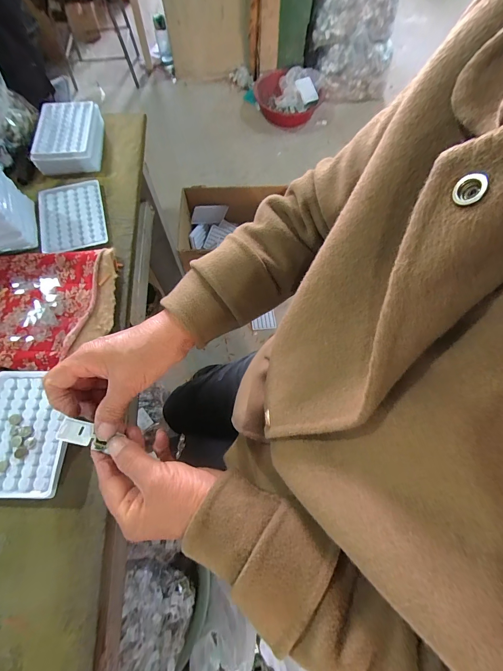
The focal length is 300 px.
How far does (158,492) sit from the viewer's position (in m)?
0.233

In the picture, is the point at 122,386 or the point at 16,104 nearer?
the point at 122,386

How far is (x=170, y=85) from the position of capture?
5.319 ft

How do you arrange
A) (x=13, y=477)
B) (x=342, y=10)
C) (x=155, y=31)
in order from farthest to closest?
(x=155, y=31), (x=342, y=10), (x=13, y=477)

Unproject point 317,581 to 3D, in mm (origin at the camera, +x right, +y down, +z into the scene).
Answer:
(45, 166, 201)

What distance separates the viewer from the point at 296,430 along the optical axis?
223 millimetres

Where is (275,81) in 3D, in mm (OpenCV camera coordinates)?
(123, -1325, 1558)

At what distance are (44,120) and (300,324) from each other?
0.578 m

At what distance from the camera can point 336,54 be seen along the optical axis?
145.0 cm

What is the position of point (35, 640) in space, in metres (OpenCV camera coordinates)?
(-0.201, 0.283, 0.277)

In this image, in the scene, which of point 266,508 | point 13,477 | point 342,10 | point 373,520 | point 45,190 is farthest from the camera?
point 342,10

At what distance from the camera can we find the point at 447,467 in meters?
0.140

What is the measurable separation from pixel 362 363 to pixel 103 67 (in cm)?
212.2

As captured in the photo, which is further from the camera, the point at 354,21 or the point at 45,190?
the point at 354,21

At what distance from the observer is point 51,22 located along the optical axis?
1287 mm

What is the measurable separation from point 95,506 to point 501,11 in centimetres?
47.4

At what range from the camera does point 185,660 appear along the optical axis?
658mm

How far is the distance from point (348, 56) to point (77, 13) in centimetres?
123.7

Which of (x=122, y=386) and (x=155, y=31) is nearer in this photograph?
(x=122, y=386)

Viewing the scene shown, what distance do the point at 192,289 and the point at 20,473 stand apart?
26.1cm

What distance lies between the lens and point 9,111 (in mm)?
462

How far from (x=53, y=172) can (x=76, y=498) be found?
1.599 ft

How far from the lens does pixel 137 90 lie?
1.600m
